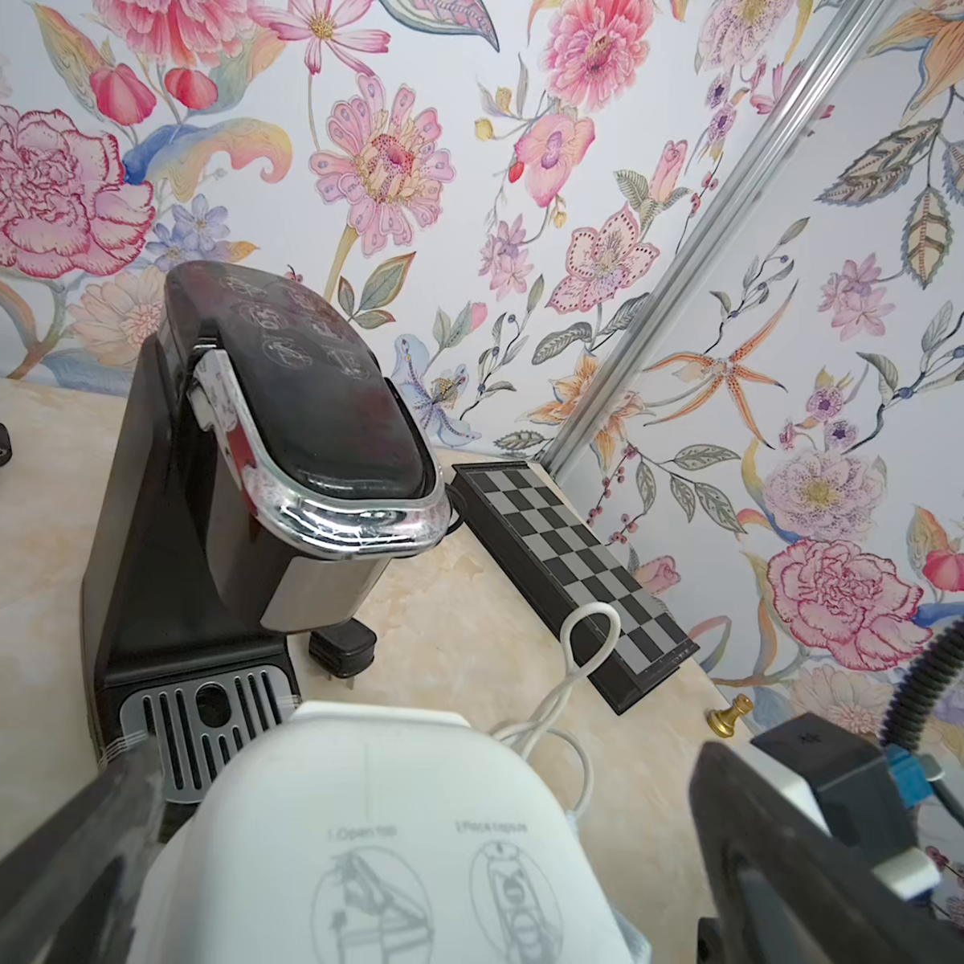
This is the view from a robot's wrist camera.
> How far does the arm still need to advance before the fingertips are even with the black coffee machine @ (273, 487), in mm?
102 millimetres
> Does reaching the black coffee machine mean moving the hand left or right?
left
